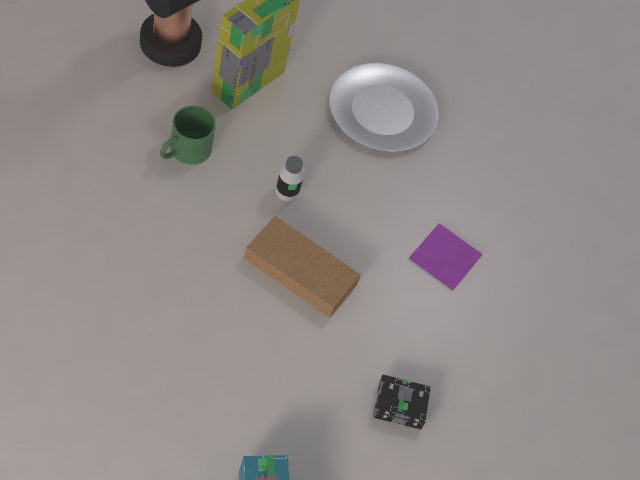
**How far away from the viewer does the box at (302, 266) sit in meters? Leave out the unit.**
2.08

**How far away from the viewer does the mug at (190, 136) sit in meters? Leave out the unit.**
2.23

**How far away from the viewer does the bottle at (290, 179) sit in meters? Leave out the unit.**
2.14

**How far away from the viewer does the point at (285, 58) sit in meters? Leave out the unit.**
2.31

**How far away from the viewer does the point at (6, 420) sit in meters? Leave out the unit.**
1.89

